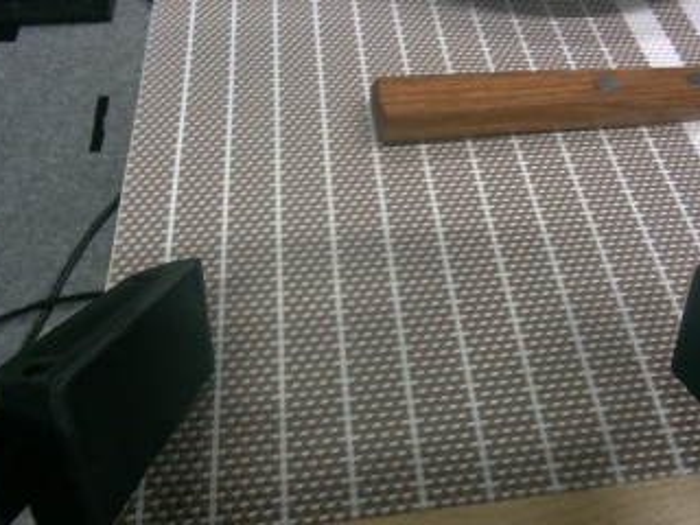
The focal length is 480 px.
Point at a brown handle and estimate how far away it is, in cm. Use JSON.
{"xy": [467, 103], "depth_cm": 11.9}
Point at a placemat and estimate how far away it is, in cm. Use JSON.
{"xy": [447, 278], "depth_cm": 11.0}
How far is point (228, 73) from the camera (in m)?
0.14
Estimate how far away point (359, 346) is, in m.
0.10
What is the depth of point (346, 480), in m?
0.09
